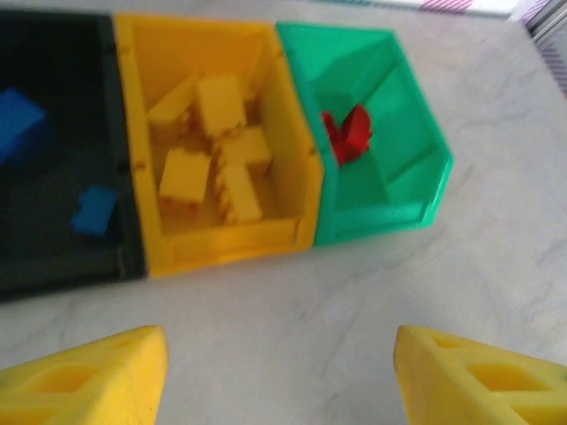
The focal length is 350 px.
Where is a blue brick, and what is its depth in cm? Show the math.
Position in the image: (97, 201)
Endpoints: (86, 233), (102, 186)
Size in pixels = √((102 - 86)² + (233 - 186)²) = 50 px
Physical size ≈ 3.4 cm
Distance from the camera = focal length · physical size / size in pixels = 350 · 3.4 / 50 = 23.8 cm
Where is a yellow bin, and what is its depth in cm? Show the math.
Position in the image: (175, 59)
Endpoints: (202, 22), (242, 258)
Size in pixels = √((242 - 202)² + (258 - 22)²) = 239 px
Physical size ≈ 18.0 cm
Distance from the camera = focal length · physical size / size in pixels = 350 · 18.0 / 239 = 26.4 cm
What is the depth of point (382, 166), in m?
0.351
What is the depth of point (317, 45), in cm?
30.6
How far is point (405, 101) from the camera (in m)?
0.312
